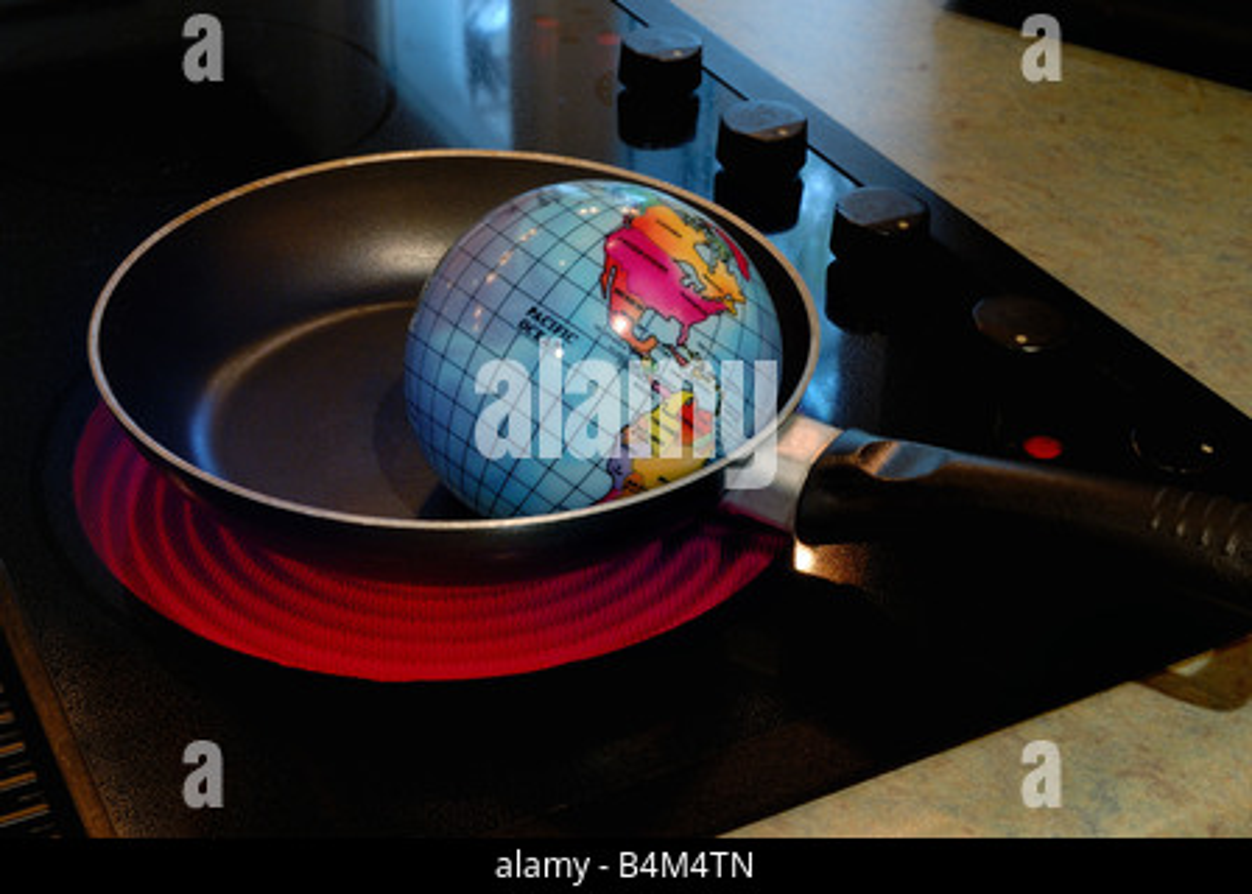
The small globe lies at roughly 59.6 centimetres from the camera.
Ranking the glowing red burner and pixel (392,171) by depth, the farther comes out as pixel (392,171).
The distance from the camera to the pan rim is 56.6 centimetres.
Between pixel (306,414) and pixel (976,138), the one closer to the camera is pixel (306,414).
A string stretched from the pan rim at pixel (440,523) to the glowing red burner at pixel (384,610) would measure 7.0 centimetres.
